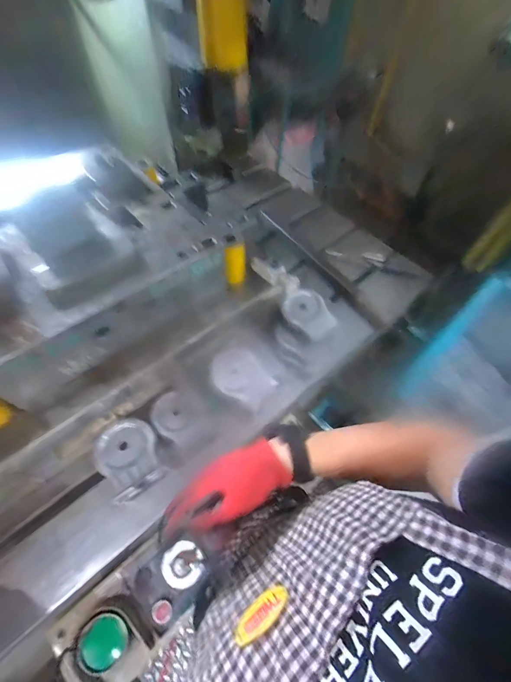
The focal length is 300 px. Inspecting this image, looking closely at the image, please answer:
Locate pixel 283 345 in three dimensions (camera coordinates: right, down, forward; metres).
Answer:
(0.062, 0.010, 0.649)

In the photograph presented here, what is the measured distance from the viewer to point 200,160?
1.106m

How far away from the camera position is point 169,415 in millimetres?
563

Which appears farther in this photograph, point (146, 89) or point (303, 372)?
point (146, 89)

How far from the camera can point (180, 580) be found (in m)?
0.512

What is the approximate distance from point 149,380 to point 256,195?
808 mm

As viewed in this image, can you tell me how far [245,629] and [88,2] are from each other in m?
1.361

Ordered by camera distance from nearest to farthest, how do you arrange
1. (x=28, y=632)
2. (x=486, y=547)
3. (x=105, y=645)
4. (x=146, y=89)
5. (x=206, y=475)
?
(x=486, y=547), (x=206, y=475), (x=28, y=632), (x=105, y=645), (x=146, y=89)

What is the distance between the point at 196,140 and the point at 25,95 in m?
0.499

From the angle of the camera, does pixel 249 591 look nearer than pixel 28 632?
Yes

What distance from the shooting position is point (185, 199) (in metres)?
0.656

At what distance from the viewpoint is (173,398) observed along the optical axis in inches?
22.35

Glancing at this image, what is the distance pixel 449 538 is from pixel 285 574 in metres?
0.134

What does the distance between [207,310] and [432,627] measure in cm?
49.0

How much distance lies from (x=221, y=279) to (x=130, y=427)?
30.8 cm

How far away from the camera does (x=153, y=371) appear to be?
540 millimetres

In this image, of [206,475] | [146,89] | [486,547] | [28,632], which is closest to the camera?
[486,547]

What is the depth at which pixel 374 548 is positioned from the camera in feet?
0.697

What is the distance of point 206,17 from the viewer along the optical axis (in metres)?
0.309

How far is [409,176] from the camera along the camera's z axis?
1.237m

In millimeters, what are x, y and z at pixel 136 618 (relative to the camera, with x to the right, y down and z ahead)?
(-193, 450, 486)

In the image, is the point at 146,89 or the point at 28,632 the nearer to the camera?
the point at 28,632

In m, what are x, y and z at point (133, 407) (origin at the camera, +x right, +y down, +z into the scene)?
(-0.233, 0.127, 0.571)
